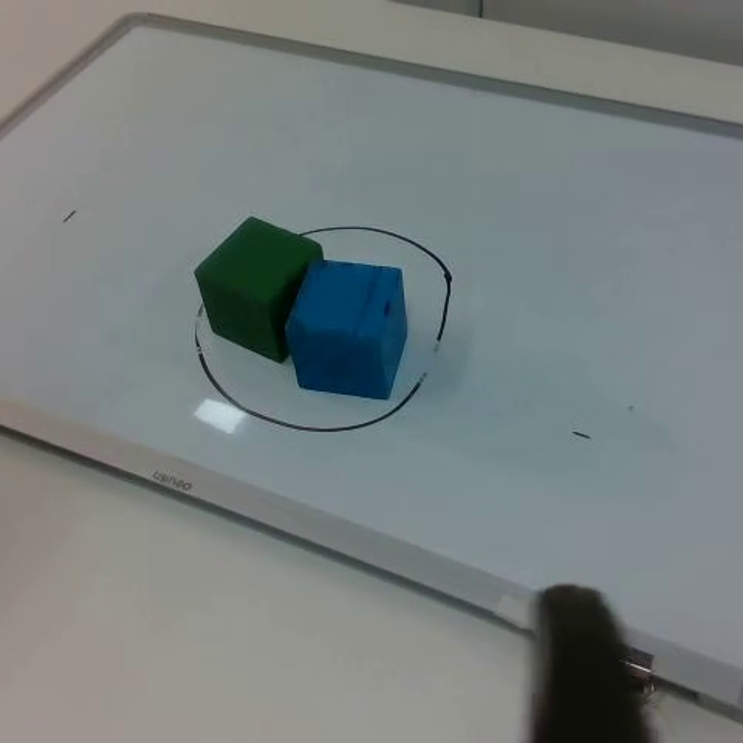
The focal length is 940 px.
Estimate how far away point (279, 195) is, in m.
0.611
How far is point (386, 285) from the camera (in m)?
0.471
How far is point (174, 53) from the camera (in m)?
0.737
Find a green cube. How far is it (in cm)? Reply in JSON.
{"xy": [254, 287], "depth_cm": 48.1}
